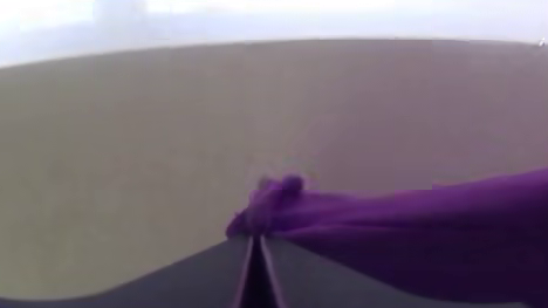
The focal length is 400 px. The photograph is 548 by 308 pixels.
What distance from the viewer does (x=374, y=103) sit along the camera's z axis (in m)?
0.44

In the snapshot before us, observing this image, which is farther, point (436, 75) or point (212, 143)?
point (436, 75)

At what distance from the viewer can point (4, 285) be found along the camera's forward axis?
0.30m

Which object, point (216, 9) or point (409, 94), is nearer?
point (409, 94)

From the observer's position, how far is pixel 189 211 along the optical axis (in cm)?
36.3

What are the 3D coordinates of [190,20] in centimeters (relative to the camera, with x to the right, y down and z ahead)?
(-15.4, -24.8, 71.0)

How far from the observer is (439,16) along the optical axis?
2.535 feet

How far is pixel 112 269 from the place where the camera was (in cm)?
33.0

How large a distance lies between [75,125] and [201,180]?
0.490 feet

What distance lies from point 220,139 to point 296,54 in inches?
5.62

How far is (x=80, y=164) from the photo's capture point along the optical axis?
0.37 m

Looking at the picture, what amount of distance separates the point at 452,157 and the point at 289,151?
186 millimetres

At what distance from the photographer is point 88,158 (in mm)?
372

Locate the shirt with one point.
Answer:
[471,224]

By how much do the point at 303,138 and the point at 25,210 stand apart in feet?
0.95

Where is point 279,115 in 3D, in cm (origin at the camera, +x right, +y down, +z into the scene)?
(0.6, -4.0, 41.9)

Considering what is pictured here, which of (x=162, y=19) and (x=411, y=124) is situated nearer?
(x=411, y=124)

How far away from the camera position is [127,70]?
423 mm
